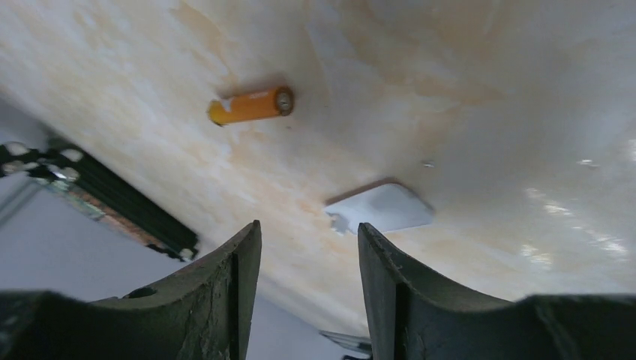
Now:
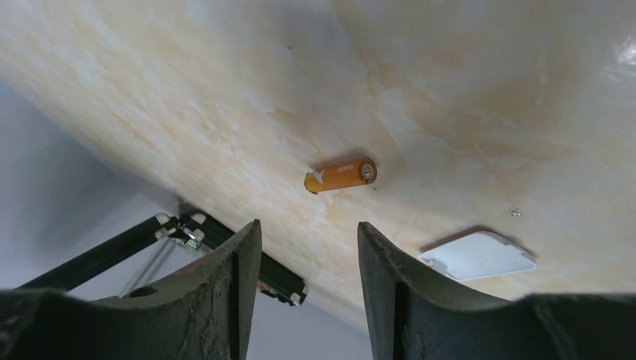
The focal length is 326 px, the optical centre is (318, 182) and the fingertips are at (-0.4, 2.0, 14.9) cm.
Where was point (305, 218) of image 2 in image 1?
[205, 161]
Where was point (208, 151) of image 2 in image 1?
[86, 60]
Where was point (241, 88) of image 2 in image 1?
out of view
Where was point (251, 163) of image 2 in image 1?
[143, 83]
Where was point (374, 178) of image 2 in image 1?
[290, 111]
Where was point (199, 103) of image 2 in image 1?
out of view
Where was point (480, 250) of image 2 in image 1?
[386, 205]
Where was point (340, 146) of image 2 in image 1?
[257, 67]
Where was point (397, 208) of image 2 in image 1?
[309, 152]
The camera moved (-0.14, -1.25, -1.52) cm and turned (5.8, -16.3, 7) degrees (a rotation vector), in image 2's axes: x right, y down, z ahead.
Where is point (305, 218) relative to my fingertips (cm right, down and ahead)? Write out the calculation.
In image 1: (205, 161)
Lens distortion: small
Without the rotation = (205, 161) rotated by (-5.8, 16.3, -7) degrees = (302, 202)
Shift in y = 202 - 218 = -16 px
Pixels from centre = 202 - 182 = 20 px
Depth = (focal length × move down - pixels from centre × move ahead) / shift = (326 × (-1.25) - 20 × (-1.52)) / (-16) = (-407.5 - (-30.4)) / (-16) = -377.1 / (-16) = 23.6 cm
Right of the camera = (x - centre x) × depth / focal length = (305 - 318) × 23.6 / 326 = -0.9 cm
Down from the camera = (y - centre y) × depth / focal length = (218 - 182) × 23.6 / 326 = 2.6 cm
Offset = (right, down, depth) - fingertips = (-0.9, 2.6, 23.6) - (-0.4, 2.0, 14.9) = (-0.5, 0.6, 8.7) cm
Between the fingers? no
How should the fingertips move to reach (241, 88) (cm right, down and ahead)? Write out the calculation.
In image 1: out of view, so can't triangulate
Depth ≈ 13.5 cm
Right of the camera = (x - centre x) × depth / focal length = (241 - 318) × 13.5 / 326 = -3.2 cm
Down from the camera = (y - centre y) × depth / focal length = (88 - 182) × 13.5 / 326 = -3.9 cm
Offset = (right, down, depth) - fingertips = (-3.2, -3.9, 13.5) - (-0.4, 2.0, 14.9) = (-2.8, -5.9, -1.4) cm
Between the fingers? no
